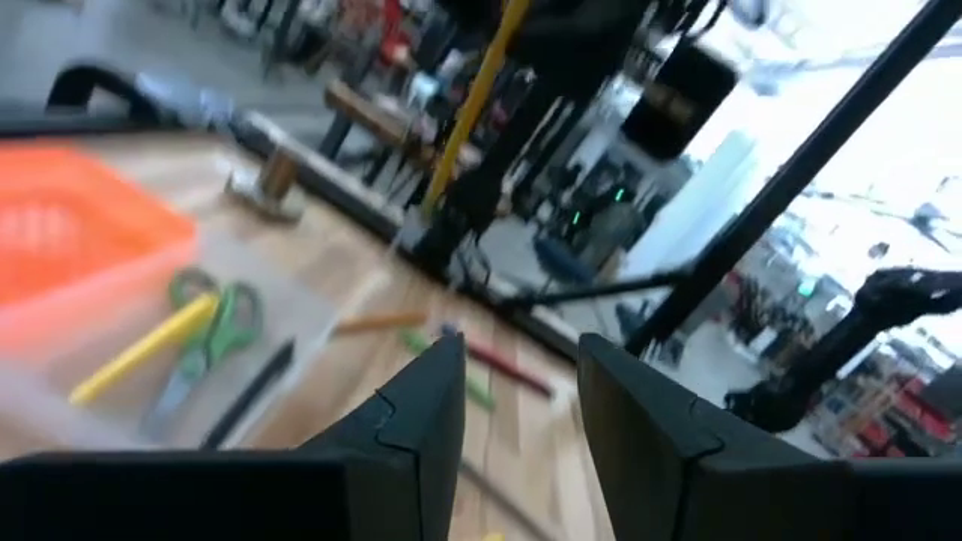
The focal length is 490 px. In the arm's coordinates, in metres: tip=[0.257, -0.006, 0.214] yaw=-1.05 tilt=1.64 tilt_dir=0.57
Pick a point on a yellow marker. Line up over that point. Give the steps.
Yellow marker: at (143, 349)
Going straight down, the gripper lands: below the picture
Gap right in the picture ≈ -0.145 m
Gap up in the picture ≈ 0.183 m
Picture right, in the arm's axes = (cos(yaw), sin(yaw)) = (cos(-1.05), sin(-1.05)) = (0.498, -0.867)
Picture up, in the arm's axes = (-sin(yaw), cos(yaw)) = (0.867, 0.498)
Move = gap right × picture right + gap up × picture up = -0.145 × (0.498, -0.867) + 0.183 × (0.867, 0.498) = (0.086, 0.217) m
New position = tip + move = (0.257, -0.006) + (0.086, 0.217) = (0.343, 0.211) m
Length of the move = √(0.086² + 0.217²) = 0.233 m
Lined up before moving (within 0.02 m)? 0.233 ≥ 0.02, so no
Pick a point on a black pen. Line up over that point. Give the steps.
Black pen: at (251, 394)
Going straight down, the gripper lands: below the picture
Gap right in the picture ≈ -0.076 m
Gap up in the picture ≈ 0.204 m
Picture right, in the arm's axes = (cos(yaw), sin(yaw)) = (cos(-1.05), sin(-1.05)) = (0.498, -0.867)
Picture up, in the arm's axes = (-sin(yaw), cos(yaw)) = (0.867, 0.498)
Move = gap right × picture right + gap up × picture up = -0.076 × (0.498, -0.867) + 0.204 × (0.867, 0.498) = (0.139, 0.167) m
New position = tip + move = (0.257, -0.006) + (0.139, 0.167) = (0.396, 0.161) m
Length of the move = √(0.139² + 0.167²) = 0.217 m
Lined up before moving (within 0.02 m)? 0.217 ≥ 0.02, so no
